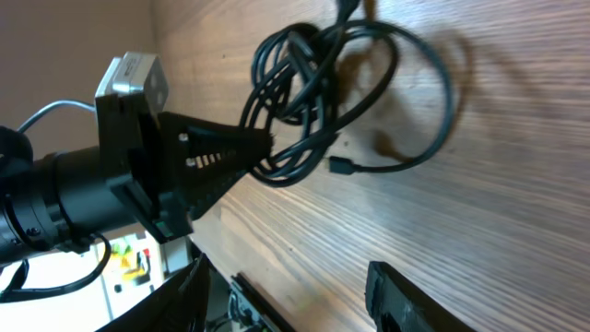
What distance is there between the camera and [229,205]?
55.5 cm

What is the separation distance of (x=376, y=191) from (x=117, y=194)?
205 millimetres

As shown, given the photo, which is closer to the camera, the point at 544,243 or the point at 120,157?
the point at 120,157

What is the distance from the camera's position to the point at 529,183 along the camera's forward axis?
17.8 centimetres

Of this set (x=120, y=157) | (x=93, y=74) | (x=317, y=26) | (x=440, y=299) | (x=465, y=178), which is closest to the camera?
(x=120, y=157)

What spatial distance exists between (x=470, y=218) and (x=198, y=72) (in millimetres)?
505

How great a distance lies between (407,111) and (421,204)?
0.246 ft

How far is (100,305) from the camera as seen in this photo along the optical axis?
2200 millimetres

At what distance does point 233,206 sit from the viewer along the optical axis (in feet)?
1.770

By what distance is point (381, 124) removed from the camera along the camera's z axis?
0.837 ft

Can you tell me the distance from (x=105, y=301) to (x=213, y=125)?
8.593 ft

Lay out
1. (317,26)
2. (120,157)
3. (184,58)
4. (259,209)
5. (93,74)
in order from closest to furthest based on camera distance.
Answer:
(120,157)
(317,26)
(259,209)
(184,58)
(93,74)

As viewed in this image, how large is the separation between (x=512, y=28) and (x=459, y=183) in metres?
0.101

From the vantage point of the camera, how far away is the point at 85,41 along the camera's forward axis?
65.9 centimetres

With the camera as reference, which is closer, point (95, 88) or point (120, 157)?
point (120, 157)

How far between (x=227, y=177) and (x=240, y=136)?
3.3cm

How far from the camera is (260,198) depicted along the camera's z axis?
45.3 centimetres

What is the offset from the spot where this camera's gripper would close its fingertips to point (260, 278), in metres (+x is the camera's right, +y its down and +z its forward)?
(-0.053, 0.158, 0.411)

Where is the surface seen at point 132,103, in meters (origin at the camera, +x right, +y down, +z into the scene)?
(-0.095, -0.037, 0.177)

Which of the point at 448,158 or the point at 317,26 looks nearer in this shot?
the point at 448,158

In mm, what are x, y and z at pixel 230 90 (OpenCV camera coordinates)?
(-97, -116, 467)

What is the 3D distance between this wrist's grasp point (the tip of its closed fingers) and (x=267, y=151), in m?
0.137

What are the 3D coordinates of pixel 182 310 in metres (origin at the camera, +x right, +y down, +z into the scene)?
(-0.027, 0.035, 0.072)

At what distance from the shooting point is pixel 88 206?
17.0 cm

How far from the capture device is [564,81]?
0.517 feet

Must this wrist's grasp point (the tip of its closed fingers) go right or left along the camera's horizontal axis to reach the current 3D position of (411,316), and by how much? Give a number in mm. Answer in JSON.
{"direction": "right", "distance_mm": 27}

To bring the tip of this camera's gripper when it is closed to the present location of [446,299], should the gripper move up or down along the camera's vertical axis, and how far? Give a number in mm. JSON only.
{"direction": "down", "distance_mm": 72}
